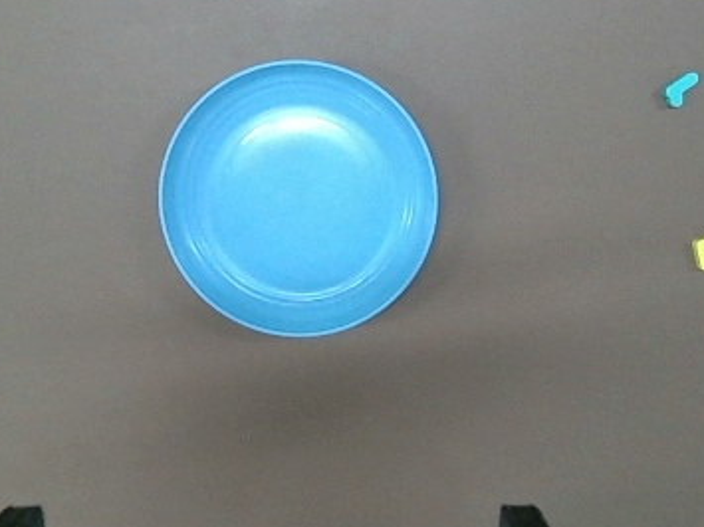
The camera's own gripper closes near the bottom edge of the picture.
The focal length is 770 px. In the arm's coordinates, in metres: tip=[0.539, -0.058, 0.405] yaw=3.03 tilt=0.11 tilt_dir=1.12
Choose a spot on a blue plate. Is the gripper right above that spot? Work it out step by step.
Blue plate: pixel (300, 199)
Where the gripper would land: (328, 214)
Error right in the picture ≈ -0.020 m
Error up in the picture ≈ 0.011 m
Picture right, in the arm's axes = (cos(yaw), sin(yaw)) = (cos(3.03), sin(3.03)) = (-0.994, 0.111)
Picture up, in the arm's axes = (-sin(yaw), cos(yaw)) = (-0.111, -0.994)
Move = error right × picture right + error up × picture up = -0.020 × (-0.994, 0.111) + 0.011 × (-0.111, -0.994) = (0.019, -0.013) m
New position = tip + move = (0.539, -0.058) + (0.019, -0.013) = (0.558, -0.071) m
Distance to move = √(0.019² + (-0.013)²) = 0.023 m
Lined up (within 0.02 m)? 0.023 ≥ 0.02, so no
